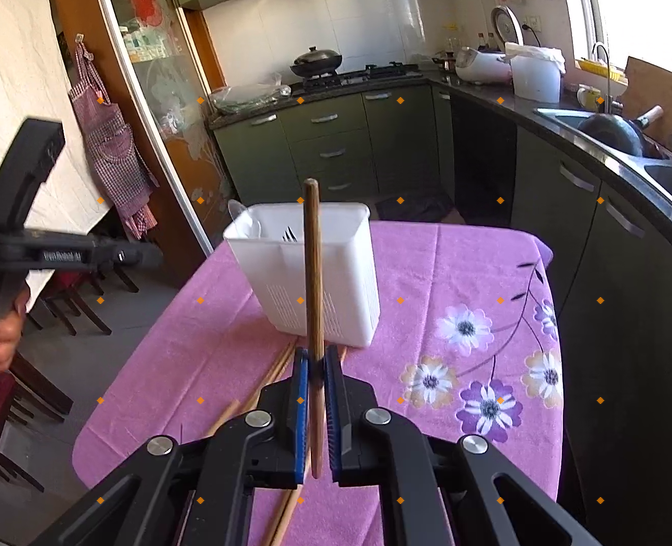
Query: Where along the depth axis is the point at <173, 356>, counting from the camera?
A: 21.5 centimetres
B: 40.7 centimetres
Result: B
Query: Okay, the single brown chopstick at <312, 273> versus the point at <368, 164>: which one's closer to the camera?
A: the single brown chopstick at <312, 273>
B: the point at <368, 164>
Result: A
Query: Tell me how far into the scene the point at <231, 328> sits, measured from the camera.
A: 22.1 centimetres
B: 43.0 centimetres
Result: B
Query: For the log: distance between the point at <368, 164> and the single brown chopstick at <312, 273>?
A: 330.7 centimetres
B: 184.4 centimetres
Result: B
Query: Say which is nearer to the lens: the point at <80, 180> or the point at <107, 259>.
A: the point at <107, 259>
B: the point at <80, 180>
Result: A
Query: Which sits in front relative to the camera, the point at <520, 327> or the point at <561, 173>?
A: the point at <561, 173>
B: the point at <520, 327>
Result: B
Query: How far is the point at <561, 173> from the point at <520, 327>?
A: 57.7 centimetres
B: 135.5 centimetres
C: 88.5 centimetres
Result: A
